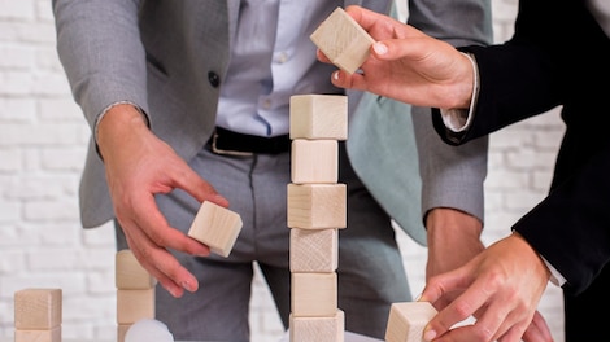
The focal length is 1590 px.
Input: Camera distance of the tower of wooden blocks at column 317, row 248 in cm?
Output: ~143 cm.
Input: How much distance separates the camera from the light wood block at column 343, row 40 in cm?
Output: ~143 cm.
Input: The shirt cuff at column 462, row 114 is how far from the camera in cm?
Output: ~171 cm.
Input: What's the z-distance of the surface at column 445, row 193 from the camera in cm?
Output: ~171 cm.
